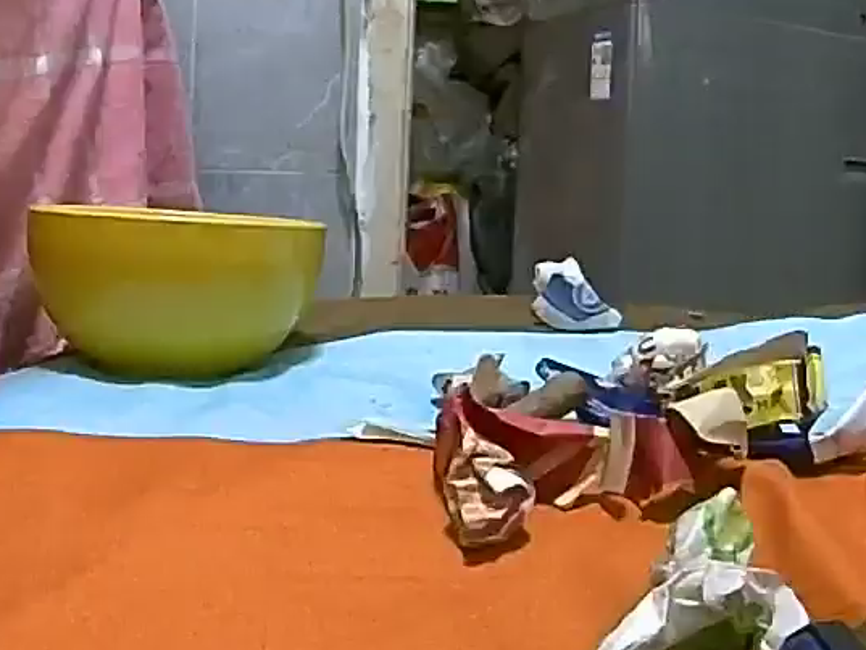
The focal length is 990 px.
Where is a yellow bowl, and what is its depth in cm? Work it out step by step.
Position in the image: (157, 295)
Edge pixels: (35, 285), (306, 303)
Apparent size = sqrt((306 - 35)**2 + (303 - 285)**2) = 272 px
True size ~ 11.7 cm
Distance = focal length * true size / apparent size = 990 * 11.7 / 272 = 42.6 cm
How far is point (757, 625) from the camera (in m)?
0.20
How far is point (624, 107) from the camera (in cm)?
127.6
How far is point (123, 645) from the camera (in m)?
0.21
